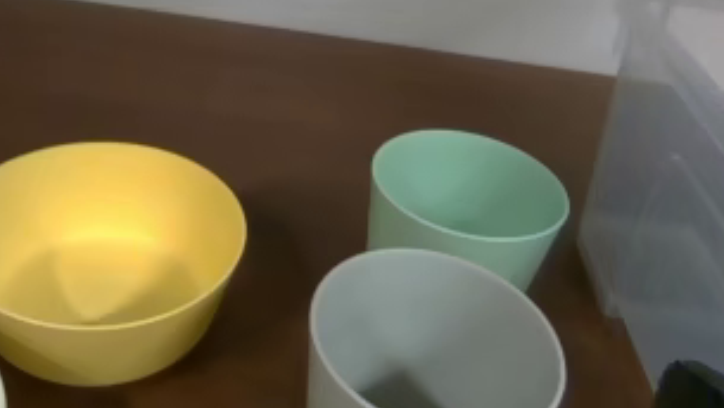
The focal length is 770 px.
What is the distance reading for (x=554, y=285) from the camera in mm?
399

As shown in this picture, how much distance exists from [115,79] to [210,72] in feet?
0.217

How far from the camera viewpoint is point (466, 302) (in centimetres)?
27.2

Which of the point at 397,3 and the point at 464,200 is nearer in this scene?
the point at 464,200

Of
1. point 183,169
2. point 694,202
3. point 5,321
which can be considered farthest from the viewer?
point 183,169

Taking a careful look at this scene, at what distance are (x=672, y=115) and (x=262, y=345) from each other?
189 mm

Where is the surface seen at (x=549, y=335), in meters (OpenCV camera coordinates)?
(0.057, 0.040, 0.247)

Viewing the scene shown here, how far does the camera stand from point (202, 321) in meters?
0.306

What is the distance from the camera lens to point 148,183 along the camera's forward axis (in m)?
0.356

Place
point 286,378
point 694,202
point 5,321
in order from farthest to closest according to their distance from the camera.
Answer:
point 286,378 → point 694,202 → point 5,321

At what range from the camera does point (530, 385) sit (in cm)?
24.9

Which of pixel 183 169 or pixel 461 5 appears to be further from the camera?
pixel 461 5

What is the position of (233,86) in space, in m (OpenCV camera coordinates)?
(-0.089, -0.081, 0.520)

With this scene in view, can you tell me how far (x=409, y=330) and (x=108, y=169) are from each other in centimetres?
16.3

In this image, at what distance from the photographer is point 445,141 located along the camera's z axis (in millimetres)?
342

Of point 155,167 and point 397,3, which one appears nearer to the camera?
point 155,167

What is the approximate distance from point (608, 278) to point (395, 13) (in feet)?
0.997

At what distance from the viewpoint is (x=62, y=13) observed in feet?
1.888

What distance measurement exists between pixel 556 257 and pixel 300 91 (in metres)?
0.209

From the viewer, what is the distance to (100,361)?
0.280 meters

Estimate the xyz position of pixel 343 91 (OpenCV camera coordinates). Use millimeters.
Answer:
(-14, -79, 538)

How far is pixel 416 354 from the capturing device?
289 mm

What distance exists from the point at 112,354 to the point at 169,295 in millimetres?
69
